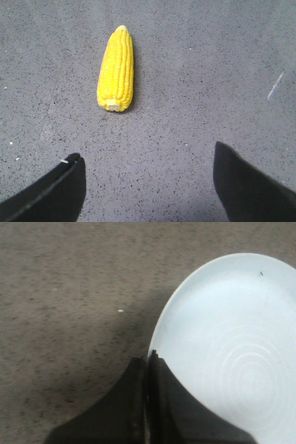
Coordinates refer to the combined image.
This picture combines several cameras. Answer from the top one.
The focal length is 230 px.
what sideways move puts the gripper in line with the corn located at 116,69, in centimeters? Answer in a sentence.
Measured left/right from the fingertips, the corn located at 116,69 sits 4.8cm to the left.
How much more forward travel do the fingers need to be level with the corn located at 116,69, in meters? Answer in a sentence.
The forward offset of the corn located at 116,69 from the gripper's fingertips along the gripper's pointing direction is 0.229m.
